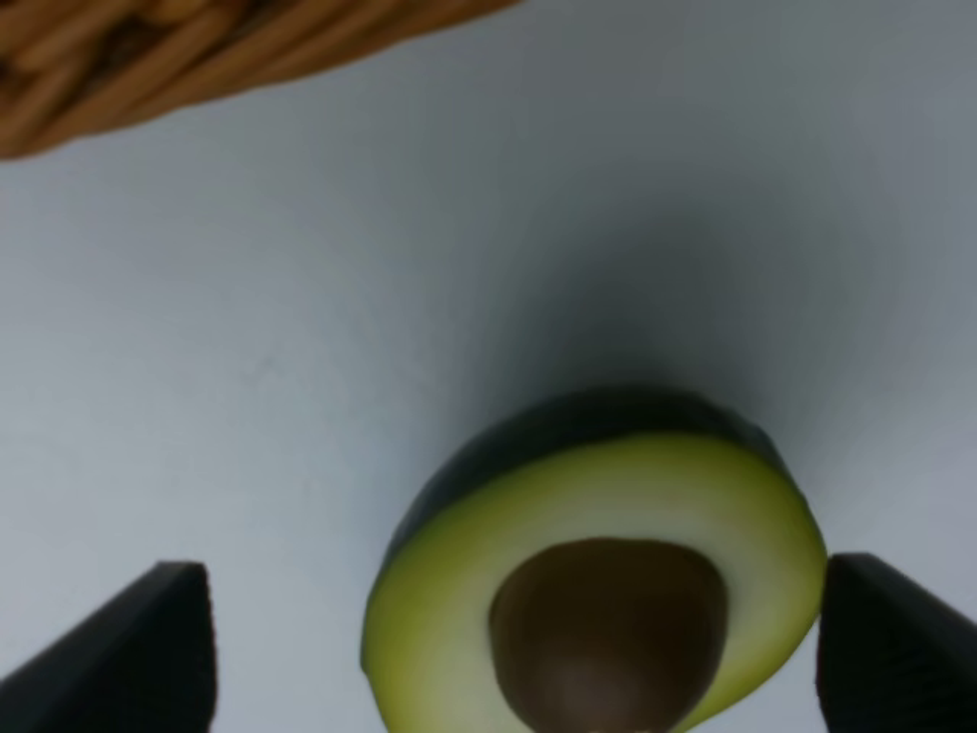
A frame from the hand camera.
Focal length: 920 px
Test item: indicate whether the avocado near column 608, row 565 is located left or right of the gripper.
The answer is right.
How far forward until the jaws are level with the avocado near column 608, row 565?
9 mm forward.
